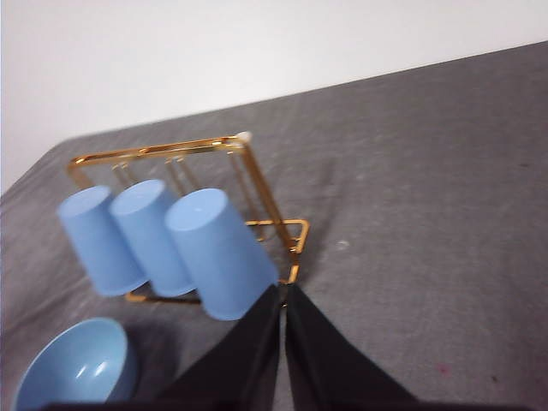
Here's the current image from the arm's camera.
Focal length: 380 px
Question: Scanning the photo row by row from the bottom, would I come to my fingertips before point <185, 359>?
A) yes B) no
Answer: B

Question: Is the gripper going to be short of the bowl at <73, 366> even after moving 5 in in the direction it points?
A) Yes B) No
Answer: A

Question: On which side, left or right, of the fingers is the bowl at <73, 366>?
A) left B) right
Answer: A

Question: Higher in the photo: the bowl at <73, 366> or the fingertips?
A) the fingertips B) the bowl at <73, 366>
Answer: A

